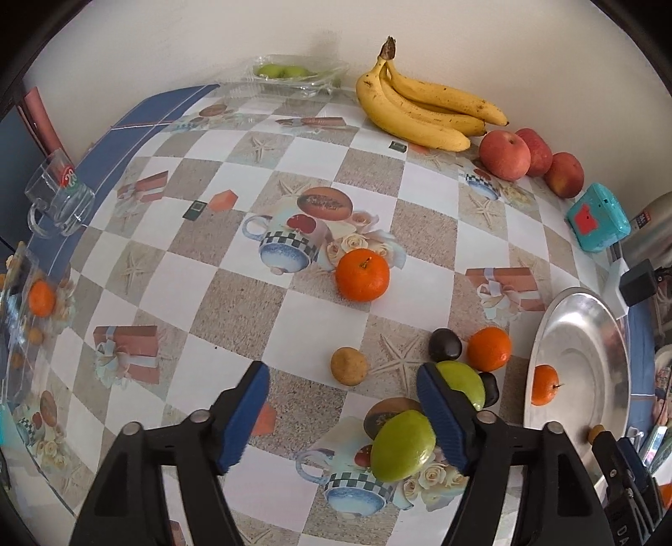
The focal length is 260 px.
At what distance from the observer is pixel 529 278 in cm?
22.1

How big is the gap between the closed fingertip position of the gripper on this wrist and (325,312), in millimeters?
71

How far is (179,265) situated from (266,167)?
13.7 centimetres

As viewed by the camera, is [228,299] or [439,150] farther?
[439,150]

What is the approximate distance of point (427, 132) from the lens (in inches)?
10.14

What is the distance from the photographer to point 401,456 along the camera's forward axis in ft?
0.437

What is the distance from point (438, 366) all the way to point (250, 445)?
144 mm

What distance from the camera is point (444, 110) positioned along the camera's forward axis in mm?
279

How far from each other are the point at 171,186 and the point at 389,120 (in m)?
0.276

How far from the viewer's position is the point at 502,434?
0.061m

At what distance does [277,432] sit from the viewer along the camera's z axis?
161 mm

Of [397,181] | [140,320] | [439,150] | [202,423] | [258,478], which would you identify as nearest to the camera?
[202,423]

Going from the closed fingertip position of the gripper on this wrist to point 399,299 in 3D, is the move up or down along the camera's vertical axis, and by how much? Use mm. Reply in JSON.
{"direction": "up", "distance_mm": 32}

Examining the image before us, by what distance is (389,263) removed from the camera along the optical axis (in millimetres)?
215

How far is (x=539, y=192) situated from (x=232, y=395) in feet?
1.437

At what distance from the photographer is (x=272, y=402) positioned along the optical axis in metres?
0.169

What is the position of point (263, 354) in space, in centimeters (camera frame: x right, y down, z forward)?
(-5.7, 4.3, 18.1)

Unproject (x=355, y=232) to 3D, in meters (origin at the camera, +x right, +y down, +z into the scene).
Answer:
(0.014, -0.057, 0.225)

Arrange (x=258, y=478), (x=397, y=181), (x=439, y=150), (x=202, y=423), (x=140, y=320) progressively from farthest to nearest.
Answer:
(x=439, y=150)
(x=397, y=181)
(x=140, y=320)
(x=258, y=478)
(x=202, y=423)

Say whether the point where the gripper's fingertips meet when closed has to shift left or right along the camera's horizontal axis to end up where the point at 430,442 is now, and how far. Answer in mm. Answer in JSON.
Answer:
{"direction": "right", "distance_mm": 57}

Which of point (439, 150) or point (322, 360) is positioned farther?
point (439, 150)

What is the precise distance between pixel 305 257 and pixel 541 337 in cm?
21.2

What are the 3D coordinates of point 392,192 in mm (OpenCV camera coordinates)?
(53, -105, 243)

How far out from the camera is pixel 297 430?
0.534 ft

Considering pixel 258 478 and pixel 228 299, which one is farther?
pixel 228 299

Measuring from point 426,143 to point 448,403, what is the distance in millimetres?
304

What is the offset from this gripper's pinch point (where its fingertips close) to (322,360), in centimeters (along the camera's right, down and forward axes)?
(-1.3, 1.2, 5.2)
